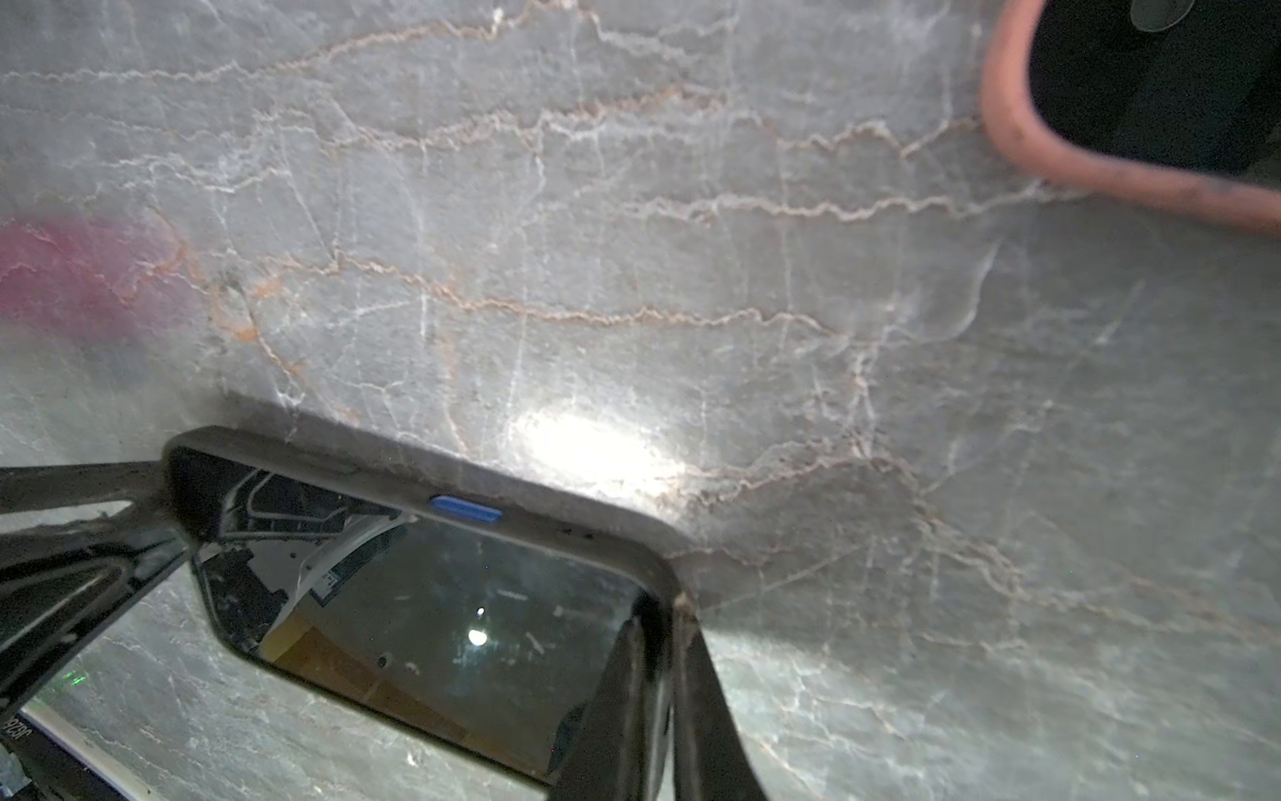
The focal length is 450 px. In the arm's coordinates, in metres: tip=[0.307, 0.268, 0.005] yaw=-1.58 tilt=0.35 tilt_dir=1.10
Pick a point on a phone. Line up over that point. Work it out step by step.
Phone: at (1131, 93)
Going straight down, the gripper lands at: (652, 640)
Offset right in the image ≈ 0.057 m
Offset up in the image ≈ 0.091 m
Image right, in the arm's axes = (cos(yaw), sin(yaw)) = (cos(-1.58), sin(-1.58)) = (-0.009, -1.000)
Image up, in the arm's axes = (-sin(yaw), cos(yaw)) = (1.000, -0.009)
Move = offset right × image right + offset up × image up = 0.057 × (-0.009, -1.000) + 0.091 × (1.000, -0.009) = (0.090, -0.058) m
Target = tip + move = (0.307, 0.268) + (0.090, -0.058) = (0.397, 0.210) m
Length of the move = √(0.090² + (-0.058)²) = 0.107 m
Lined up already (within 0.02 m)? 0.107 ≥ 0.02, so no
